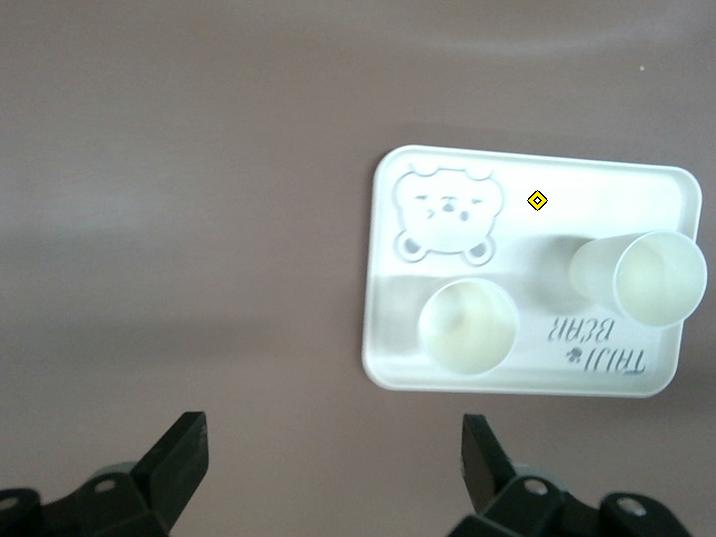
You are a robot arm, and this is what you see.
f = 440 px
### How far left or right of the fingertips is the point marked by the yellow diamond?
right 17.4 cm

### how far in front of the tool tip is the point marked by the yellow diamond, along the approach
approximately 25.0 cm

